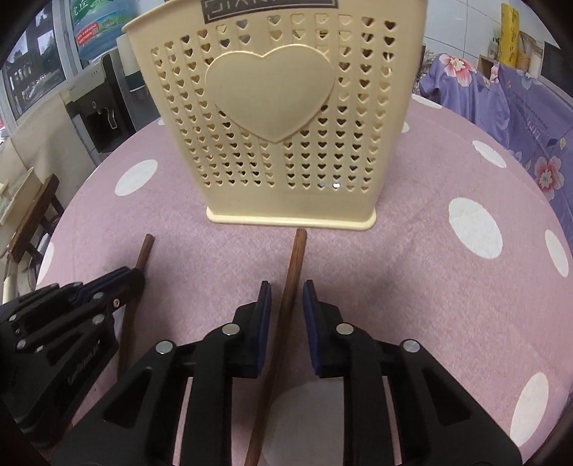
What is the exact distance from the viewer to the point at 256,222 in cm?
16.2

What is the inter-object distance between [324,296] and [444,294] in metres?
0.084

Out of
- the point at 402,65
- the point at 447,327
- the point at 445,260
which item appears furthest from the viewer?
the point at 445,260

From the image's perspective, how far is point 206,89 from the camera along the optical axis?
0.272 feet

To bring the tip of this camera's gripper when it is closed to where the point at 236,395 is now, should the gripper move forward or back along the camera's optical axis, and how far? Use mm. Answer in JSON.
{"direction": "back", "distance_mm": 34}

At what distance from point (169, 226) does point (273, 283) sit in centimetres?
10.7

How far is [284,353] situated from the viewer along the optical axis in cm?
10.8

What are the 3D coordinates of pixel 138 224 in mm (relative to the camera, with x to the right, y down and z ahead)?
(-142, -7, 178)

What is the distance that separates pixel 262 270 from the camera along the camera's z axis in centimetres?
14.1

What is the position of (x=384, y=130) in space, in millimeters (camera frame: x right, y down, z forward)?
(48, -49, 92)

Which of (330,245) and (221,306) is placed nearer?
(221,306)

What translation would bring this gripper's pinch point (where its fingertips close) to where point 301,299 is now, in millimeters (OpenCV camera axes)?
(8, 4, -1)

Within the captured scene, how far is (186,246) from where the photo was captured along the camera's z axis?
0.519 feet

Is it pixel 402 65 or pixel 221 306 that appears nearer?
pixel 402 65

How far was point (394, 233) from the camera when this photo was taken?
0.149 m

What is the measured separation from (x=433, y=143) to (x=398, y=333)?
0.245 meters

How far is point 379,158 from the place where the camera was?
0.350ft

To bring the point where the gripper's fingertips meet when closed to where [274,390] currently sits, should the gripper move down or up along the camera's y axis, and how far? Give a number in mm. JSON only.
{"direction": "down", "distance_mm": 49}

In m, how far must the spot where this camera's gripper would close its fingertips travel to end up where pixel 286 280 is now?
0.009

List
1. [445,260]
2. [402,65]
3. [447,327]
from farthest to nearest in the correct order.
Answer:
[445,260], [447,327], [402,65]

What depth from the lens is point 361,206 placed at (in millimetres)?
138

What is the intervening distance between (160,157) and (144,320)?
217mm

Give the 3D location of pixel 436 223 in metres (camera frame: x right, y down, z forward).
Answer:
(0.124, -0.007, 0.151)

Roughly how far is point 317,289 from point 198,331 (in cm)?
7.8

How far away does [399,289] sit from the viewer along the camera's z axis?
12.4 centimetres

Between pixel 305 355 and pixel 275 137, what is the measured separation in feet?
0.381

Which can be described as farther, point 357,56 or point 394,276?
point 394,276
